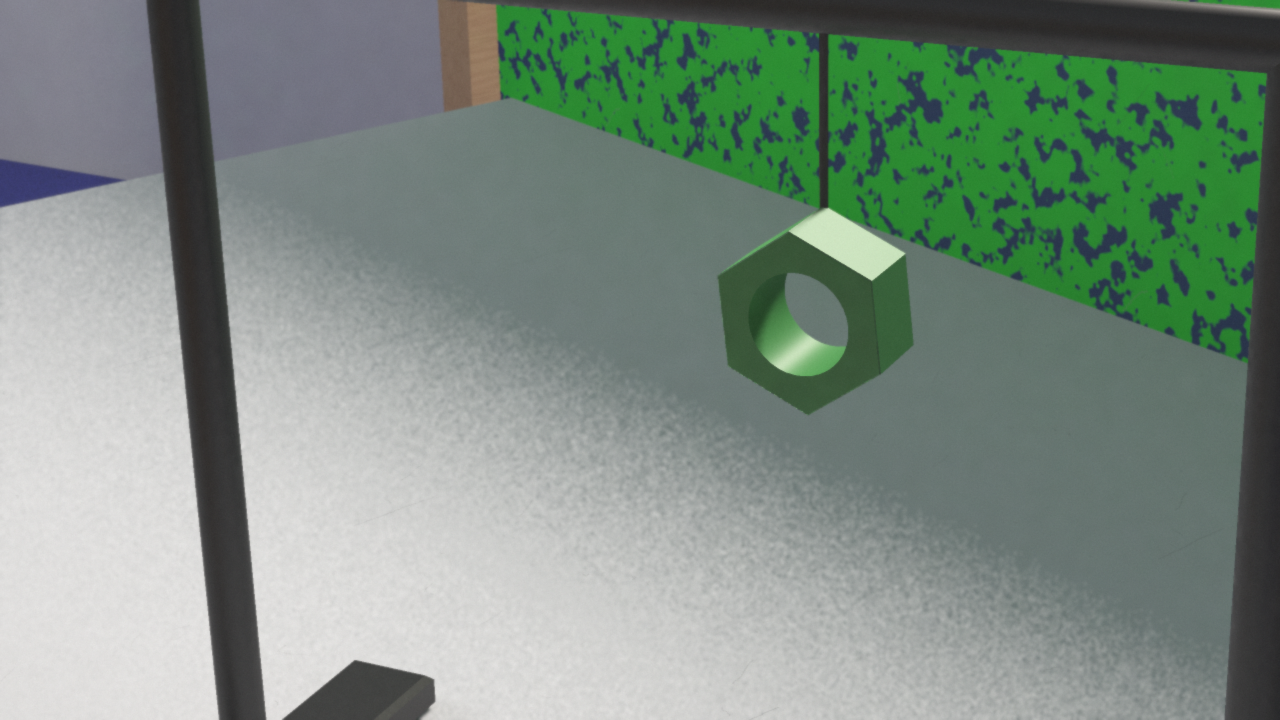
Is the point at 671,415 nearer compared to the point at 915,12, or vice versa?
the point at 915,12

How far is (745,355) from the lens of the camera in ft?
1.894

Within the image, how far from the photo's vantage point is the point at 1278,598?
0.555m

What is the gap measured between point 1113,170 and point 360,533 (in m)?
0.378

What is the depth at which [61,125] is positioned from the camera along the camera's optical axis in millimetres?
3921

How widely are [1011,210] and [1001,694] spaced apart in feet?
1.295

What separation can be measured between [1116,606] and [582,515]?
0.656 ft

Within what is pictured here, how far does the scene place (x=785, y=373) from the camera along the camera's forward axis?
574 mm

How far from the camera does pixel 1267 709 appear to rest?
565mm

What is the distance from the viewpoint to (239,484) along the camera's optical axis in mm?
687

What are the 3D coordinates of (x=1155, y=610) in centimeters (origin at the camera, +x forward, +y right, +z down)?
(83.8, 17.3, 8.4)

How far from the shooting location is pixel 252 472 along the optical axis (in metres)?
0.966

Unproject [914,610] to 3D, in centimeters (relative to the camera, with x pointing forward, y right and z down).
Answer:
(84.3, 9.3, 8.5)

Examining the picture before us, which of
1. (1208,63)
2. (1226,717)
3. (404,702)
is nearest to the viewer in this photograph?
(1208,63)

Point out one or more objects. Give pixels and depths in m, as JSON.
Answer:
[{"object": "nut", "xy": [774, 332], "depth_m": 0.583}]

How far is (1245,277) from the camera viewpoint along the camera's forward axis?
1.032 m

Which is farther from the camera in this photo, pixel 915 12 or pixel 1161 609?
pixel 1161 609
